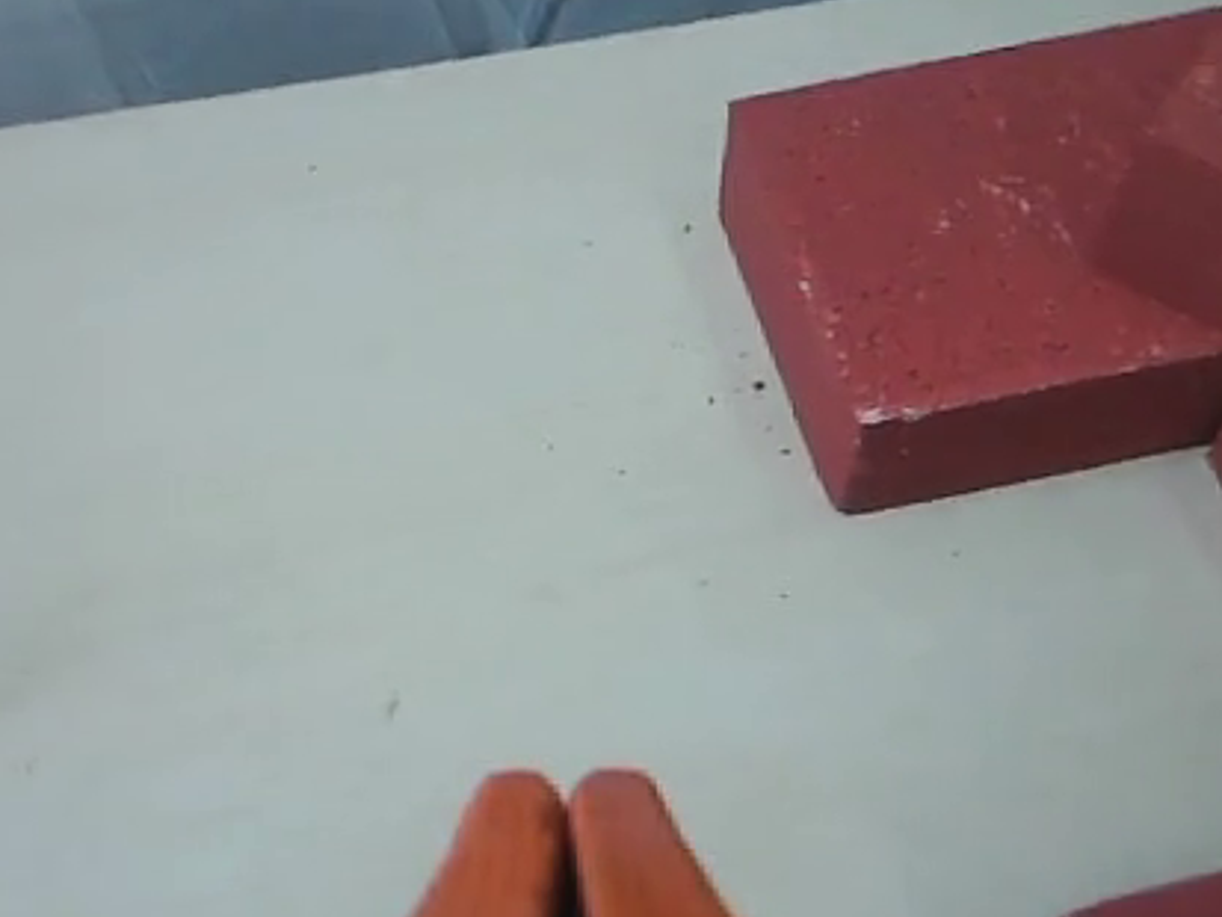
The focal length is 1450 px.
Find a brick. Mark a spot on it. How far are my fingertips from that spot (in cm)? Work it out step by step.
Where the fingertips would meet: at (569, 886), depth ≈ 12.0 cm
Brick: at (918, 208), depth ≈ 40.4 cm
Ahead = object depth - fingertip depth = 40.4 - 12.0 = 28.4 cm
Right of the fingertips ≈ 10.0 cm
Down from the fingertips ≈ -11.2 cm
Total distance = √(ahead² + right² + down²) = √(28.4² + 10.0² + (-11.2)²) = 32.1 cm
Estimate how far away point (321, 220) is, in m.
0.471
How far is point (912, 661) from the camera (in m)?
0.389
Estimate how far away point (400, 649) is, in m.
0.393
